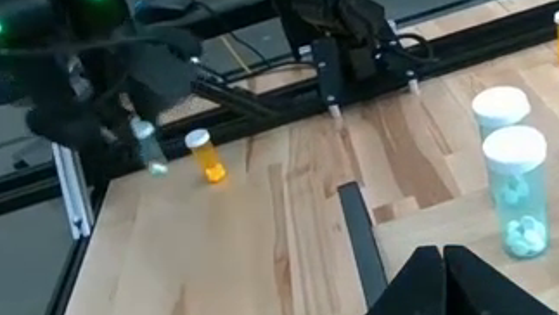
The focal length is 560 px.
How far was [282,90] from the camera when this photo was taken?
2.591 ft

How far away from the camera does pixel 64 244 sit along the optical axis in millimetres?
709

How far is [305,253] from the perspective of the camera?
1.751 ft

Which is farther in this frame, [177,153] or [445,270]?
[177,153]

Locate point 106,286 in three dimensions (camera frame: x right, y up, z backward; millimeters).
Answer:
(-168, -129, -602)

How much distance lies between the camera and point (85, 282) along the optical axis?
62.0 cm

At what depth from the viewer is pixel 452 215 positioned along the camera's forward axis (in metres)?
0.29

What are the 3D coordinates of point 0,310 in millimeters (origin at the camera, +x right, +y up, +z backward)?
(-933, -528, -2132)

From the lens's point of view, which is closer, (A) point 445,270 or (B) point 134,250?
(A) point 445,270

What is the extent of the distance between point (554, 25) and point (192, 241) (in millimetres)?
528

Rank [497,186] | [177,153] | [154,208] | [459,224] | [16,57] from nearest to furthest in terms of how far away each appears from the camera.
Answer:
[497,186] < [459,224] < [16,57] < [154,208] < [177,153]

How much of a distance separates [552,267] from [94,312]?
458mm

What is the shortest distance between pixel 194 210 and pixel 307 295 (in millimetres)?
214

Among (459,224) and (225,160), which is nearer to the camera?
(459,224)

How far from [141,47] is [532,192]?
414mm

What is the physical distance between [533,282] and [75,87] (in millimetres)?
455

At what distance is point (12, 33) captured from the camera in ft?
1.59

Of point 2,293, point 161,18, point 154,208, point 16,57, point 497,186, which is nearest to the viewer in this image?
point 497,186

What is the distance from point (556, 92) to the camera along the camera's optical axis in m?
0.60

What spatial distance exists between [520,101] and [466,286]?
0.20 meters

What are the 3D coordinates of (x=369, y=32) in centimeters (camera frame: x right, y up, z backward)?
(11.3, 15.5, -69.1)

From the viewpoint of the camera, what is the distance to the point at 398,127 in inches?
25.60

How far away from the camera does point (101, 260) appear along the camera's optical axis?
64.2 centimetres
